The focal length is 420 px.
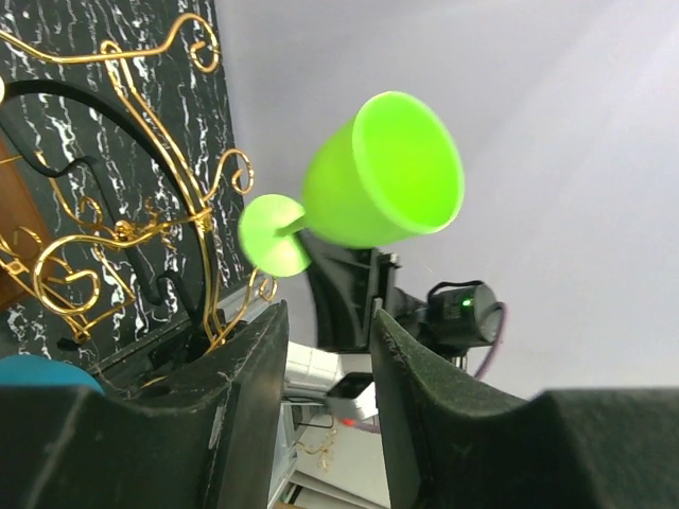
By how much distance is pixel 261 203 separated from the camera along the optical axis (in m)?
0.356

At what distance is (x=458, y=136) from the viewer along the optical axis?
0.762 meters

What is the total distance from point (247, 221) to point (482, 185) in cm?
56.0

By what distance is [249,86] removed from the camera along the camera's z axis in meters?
0.882

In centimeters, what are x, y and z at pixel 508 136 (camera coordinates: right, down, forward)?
(31.3, -21.5, 73.2)

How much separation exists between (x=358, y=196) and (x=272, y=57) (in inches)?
29.20

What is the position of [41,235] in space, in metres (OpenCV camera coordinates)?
(-0.347, -0.026, 0.491)

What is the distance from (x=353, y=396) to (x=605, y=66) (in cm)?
66.7

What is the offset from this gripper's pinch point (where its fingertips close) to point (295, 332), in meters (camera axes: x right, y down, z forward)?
(-0.089, 0.167, 0.882)

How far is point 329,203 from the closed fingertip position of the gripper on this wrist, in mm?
110

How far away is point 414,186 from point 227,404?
0.772 feet

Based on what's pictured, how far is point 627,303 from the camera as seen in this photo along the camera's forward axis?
740 mm

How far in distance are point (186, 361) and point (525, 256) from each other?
0.648 meters

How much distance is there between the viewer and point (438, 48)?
73.7 cm

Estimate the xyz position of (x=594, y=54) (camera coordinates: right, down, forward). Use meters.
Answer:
(0.420, -0.325, 0.657)

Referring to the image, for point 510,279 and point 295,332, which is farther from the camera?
point 295,332

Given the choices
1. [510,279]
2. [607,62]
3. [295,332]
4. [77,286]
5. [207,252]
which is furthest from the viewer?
[295,332]

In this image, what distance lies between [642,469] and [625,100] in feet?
2.679

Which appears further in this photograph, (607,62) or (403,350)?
(607,62)

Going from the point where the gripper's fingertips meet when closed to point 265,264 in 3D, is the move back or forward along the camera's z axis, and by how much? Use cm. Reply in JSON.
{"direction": "forward", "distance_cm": 20.0}

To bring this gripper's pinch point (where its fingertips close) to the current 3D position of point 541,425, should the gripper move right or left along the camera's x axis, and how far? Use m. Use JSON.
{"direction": "right", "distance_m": 0.019}

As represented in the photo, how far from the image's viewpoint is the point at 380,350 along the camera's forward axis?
0.373ft

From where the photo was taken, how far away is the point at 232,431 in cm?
7.3

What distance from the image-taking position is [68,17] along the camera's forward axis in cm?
53.1

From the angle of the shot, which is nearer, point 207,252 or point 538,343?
point 207,252

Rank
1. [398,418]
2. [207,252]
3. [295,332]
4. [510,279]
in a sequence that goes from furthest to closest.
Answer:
[295,332] → [510,279] → [207,252] → [398,418]

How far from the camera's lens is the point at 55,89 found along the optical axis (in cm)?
31.8
